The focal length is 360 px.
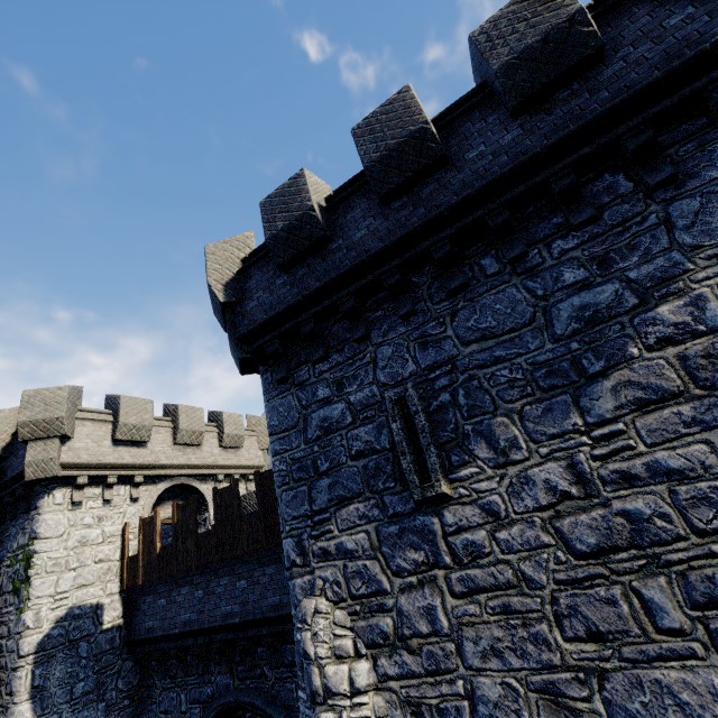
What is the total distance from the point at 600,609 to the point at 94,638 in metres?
15.0

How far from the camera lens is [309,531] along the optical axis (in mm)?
6500

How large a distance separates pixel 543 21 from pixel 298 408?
7.62 meters

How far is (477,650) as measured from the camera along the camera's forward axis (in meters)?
4.74

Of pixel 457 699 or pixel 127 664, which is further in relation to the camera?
pixel 127 664

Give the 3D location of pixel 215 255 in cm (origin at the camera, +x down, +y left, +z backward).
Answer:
(-255, 351, -882)

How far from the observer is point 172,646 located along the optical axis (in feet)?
36.9

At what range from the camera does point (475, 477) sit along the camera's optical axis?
5293mm

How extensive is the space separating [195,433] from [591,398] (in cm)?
1651

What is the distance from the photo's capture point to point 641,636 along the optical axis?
157 inches

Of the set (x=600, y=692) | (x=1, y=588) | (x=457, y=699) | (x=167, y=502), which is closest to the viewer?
(x=600, y=692)

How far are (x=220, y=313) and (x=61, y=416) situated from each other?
8630 mm

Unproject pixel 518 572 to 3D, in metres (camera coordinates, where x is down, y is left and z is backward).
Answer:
(2.81, -2.10, -4.72)

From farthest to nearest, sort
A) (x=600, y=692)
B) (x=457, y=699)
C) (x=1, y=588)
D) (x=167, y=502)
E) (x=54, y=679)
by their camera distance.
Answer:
(x=167, y=502), (x=1, y=588), (x=54, y=679), (x=457, y=699), (x=600, y=692)

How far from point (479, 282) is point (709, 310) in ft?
9.45

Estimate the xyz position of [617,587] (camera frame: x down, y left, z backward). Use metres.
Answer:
(2.67, -3.02, -4.20)

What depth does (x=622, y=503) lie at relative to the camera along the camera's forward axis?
4.36m

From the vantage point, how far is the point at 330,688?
535 cm

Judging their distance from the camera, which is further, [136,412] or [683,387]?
[136,412]

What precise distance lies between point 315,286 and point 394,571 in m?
5.22

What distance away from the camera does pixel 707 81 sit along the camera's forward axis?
4680 mm

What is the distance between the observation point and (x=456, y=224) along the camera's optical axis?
6.06m

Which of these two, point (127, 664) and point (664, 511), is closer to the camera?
point (664, 511)
